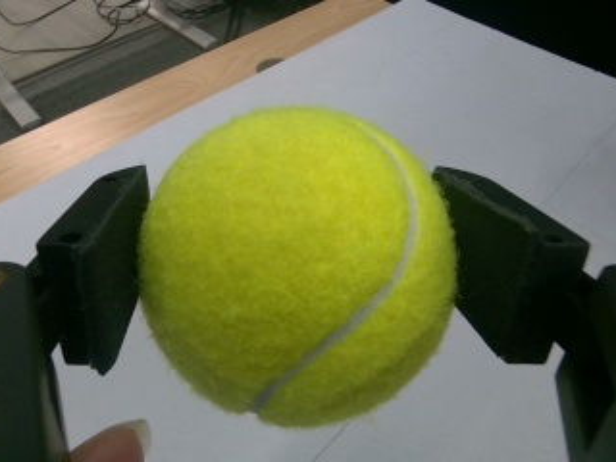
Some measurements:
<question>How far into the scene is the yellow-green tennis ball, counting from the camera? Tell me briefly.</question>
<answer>Measured from the camera, the yellow-green tennis ball is 0.077 metres away.</answer>
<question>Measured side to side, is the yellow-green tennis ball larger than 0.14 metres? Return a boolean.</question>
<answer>False</answer>
